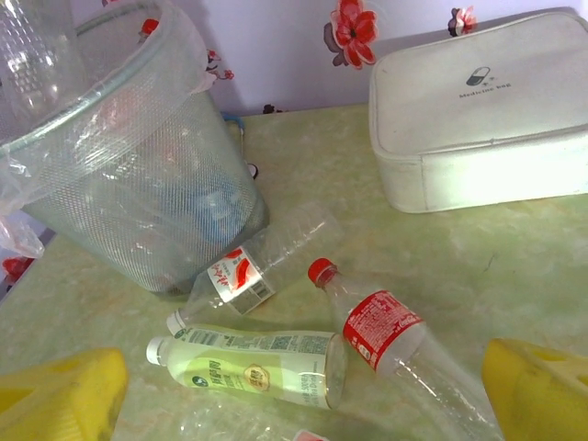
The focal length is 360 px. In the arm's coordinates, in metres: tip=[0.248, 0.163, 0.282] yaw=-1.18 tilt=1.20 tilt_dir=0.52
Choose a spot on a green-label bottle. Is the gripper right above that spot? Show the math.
Green-label bottle: at (253, 363)
Where the gripper would land: below the picture
Offset right in the picture ≈ -0.119 m
Offset up in the picture ≈ 0.090 m
Picture right, in the arm's axes = (cos(yaw), sin(yaw)) = (cos(-1.18), sin(-1.18)) = (0.381, -0.925)
Picture up, in the arm's axes = (-sin(yaw), cos(yaw)) = (0.925, 0.381)
Move = offset right · picture right + offset up · picture up = -0.119 · (0.381, -0.925) + 0.090 · (0.925, 0.381) = (0.038, 0.144) m
Goal = tip + move = (0.248, 0.163) + (0.038, 0.144) = (0.286, 0.307) m
Distance to move = √(0.038² + 0.144²) = 0.149 m
Lined up (within 0.02 m)? 0.149 ≥ 0.02, so no
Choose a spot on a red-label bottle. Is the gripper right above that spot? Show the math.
Red-label bottle: at (381, 326)
Where the gripper would land: below the picture
Offset right in the picture ≈ 0.002 m
Offset up in the picture ≈ 0.104 m
Picture right, in the arm's axes = (cos(yaw), sin(yaw)) = (cos(-1.18), sin(-1.18)) = (0.381, -0.925)
Picture up, in the arm's axes = (-sin(yaw), cos(yaw)) = (0.925, 0.381)
Move = offset right · picture right + offset up · picture up = 0.002 · (0.381, -0.925) + 0.104 · (0.925, 0.381) = (0.097, 0.038) m
Goal = tip + move = (0.248, 0.163) + (0.097, 0.038) = (0.345, 0.201) m
Distance to move = √(0.097² + 0.038²) = 0.104 m
Lined up (within 0.02 m)? 0.104 ≥ 0.02, so no
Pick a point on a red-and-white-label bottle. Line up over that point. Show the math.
Red-and-white-label bottle: at (243, 276)
Where the gripper would land: below the picture
Offset right in the picture ≈ -0.137 m
Offset up in the picture ≈ 0.187 m
Picture right, in the arm's axes = (cos(yaw), sin(yaw)) = (cos(-1.18), sin(-1.18)) = (0.381, -0.925)
Picture up, in the arm's axes = (-sin(yaw), cos(yaw)) = (0.925, 0.381)
Move = offset right · picture right + offset up · picture up = -0.137 · (0.381, -0.925) + 0.187 · (0.925, 0.381) = (0.121, 0.198) m
Goal = tip + move = (0.248, 0.163) + (0.121, 0.198) = (0.369, 0.361) m
Distance to move = √(0.121² + 0.198²) = 0.232 m
Lined up before moving (within 0.02 m)? 0.232 ≥ 0.02, so no
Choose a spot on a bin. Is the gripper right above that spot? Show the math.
Bin: at (138, 175)
Where the gripper would land: below the picture
Offset right in the picture ≈ -0.168 m
Offset up in the picture ≈ 0.207 m
Picture right, in the arm's axes = (cos(yaw), sin(yaw)) = (cos(-1.18), sin(-1.18)) = (0.381, -0.925)
Picture up, in the arm's axes = (-sin(yaw), cos(yaw)) = (0.925, 0.381)
Move = offset right · picture right + offset up · picture up = -0.168 · (0.381, -0.925) + 0.207 · (0.925, 0.381) = (0.127, 0.234) m
Goal = tip + move = (0.248, 0.163) + (0.127, 0.234) = (0.375, 0.397) m
Distance to move = √(0.127² + 0.234²) = 0.266 m
Lined up (within 0.02 m)? 0.266 ≥ 0.02, so no
